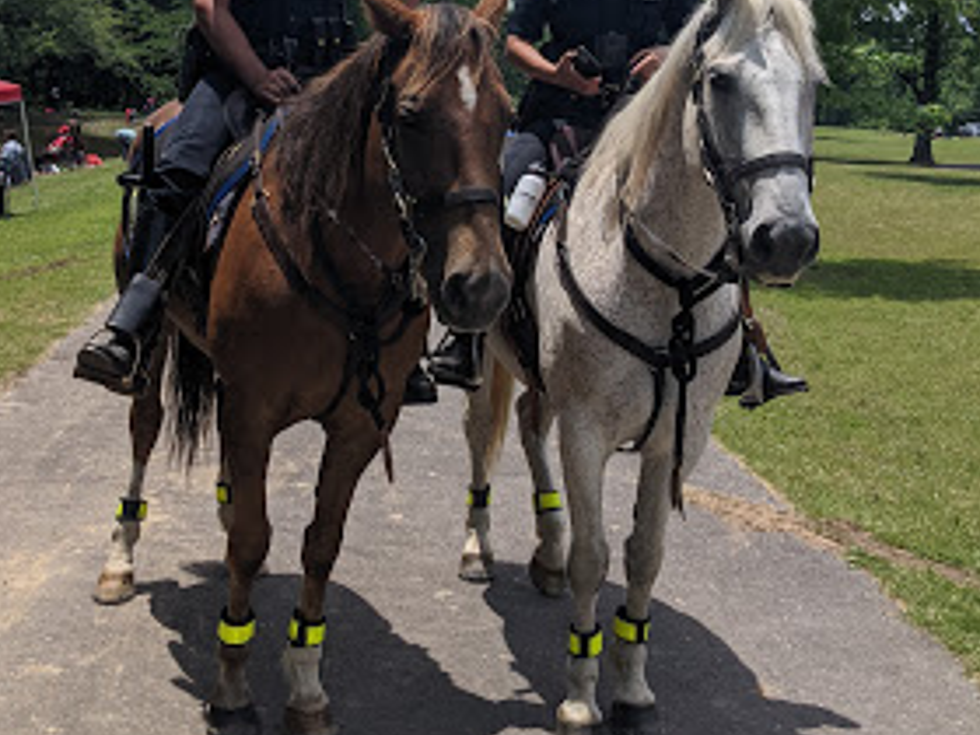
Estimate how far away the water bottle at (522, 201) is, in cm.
555.9
